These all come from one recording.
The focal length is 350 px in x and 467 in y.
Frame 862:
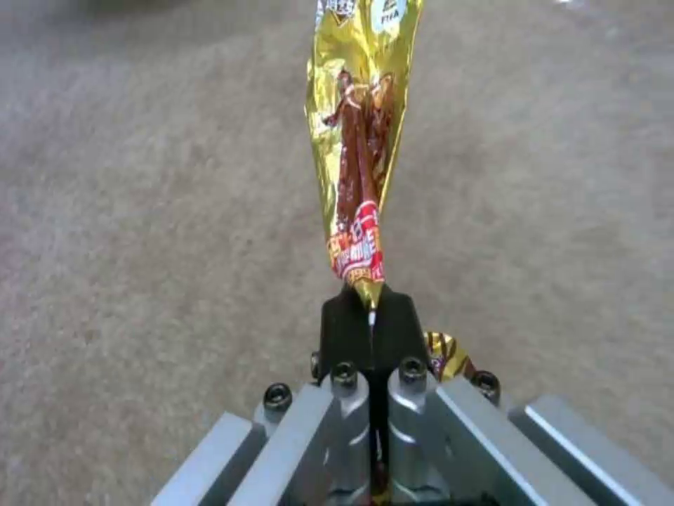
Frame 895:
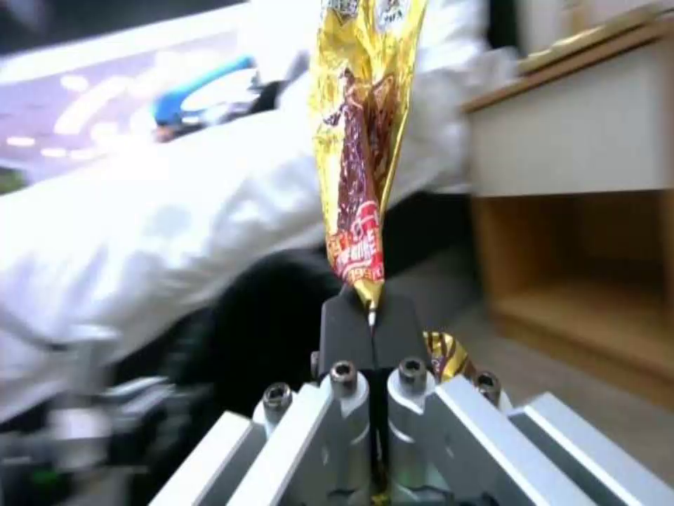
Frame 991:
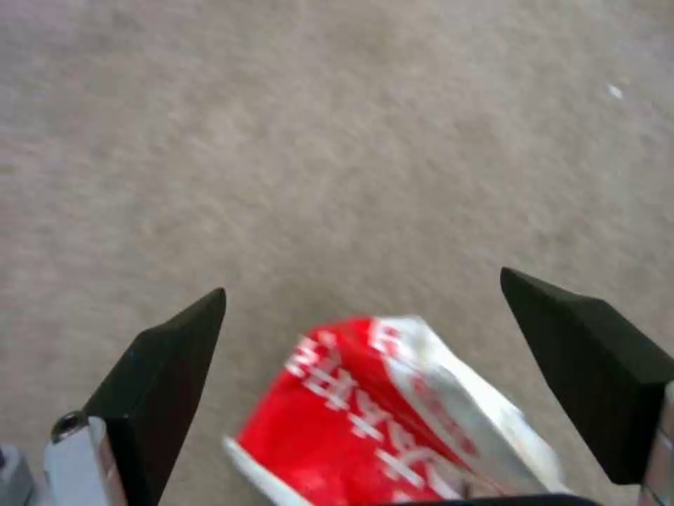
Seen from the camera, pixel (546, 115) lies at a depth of 28.7 centimeters.
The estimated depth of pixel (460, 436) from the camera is 13.4 centimeters.
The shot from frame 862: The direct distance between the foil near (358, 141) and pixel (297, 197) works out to 11.1 centimeters.
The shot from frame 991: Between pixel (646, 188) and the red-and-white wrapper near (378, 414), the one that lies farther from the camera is pixel (646, 188).
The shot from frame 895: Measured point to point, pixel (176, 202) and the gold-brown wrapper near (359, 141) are 58.6 centimeters apart.
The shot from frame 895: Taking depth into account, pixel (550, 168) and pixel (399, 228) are 35.3 centimeters apart.
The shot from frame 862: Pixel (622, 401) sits 17.5 centimeters from the camera.
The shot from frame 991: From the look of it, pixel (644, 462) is 7.4 centimeters from the camera.
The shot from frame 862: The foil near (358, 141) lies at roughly 13.8 centimeters from the camera.
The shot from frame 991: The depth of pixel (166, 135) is 23.3 centimeters.
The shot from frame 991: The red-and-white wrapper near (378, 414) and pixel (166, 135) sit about 19.1 centimeters from each other.
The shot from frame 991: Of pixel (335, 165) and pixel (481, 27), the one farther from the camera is pixel (481, 27).
